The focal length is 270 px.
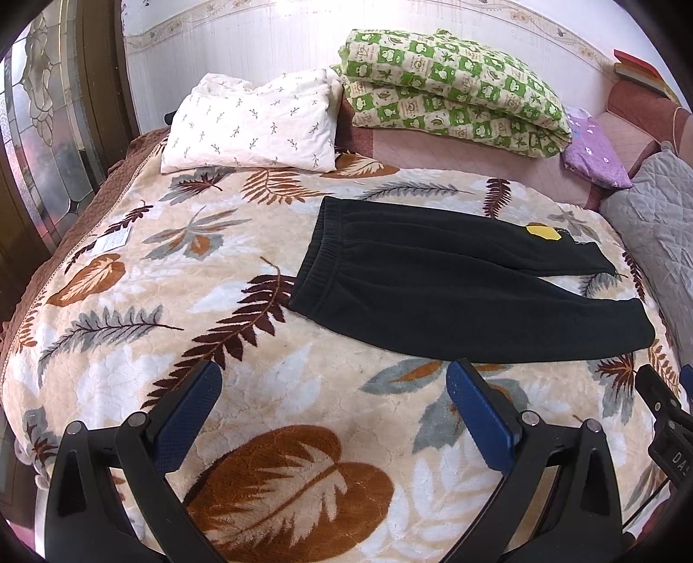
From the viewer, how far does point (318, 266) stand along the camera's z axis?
0.267m

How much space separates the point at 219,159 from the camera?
0.448 m

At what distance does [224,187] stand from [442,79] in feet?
1.443

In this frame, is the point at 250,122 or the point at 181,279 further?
the point at 250,122

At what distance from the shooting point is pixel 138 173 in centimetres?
46.9

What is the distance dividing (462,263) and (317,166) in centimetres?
32.1

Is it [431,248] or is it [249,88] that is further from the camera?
[249,88]

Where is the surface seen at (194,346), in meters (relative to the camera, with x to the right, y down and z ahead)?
(-0.127, 0.057, 0.216)

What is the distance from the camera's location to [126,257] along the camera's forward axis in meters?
0.309

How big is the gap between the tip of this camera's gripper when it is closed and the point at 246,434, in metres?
0.105

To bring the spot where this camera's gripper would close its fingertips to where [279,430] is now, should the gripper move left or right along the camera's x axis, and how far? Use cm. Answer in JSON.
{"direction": "left", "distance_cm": 3.9}

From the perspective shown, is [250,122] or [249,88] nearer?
[250,122]

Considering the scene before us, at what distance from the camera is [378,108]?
0.428m

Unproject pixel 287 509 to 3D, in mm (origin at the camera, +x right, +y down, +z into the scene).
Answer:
(-30, 149, 127)

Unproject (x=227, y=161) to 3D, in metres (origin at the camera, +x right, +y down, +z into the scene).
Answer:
(-0.206, -0.238, 0.452)

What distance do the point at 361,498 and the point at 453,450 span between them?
77 millimetres

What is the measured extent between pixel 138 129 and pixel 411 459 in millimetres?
1293

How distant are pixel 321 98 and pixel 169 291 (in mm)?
460

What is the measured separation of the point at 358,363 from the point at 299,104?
0.482m

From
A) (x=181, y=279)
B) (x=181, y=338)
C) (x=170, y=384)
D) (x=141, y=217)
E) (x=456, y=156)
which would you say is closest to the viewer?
(x=170, y=384)

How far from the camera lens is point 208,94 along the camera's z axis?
17.79 inches

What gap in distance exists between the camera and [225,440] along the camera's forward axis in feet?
0.524

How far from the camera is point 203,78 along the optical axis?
0.508 meters

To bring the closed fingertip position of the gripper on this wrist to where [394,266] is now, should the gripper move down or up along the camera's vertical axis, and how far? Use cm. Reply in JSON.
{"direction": "up", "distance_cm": 5.3}

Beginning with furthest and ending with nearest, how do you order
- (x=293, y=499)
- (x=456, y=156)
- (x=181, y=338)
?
(x=456, y=156), (x=181, y=338), (x=293, y=499)

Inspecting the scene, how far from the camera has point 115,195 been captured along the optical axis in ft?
1.450

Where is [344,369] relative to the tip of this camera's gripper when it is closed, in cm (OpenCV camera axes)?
(1.0, 3.6, 8.2)
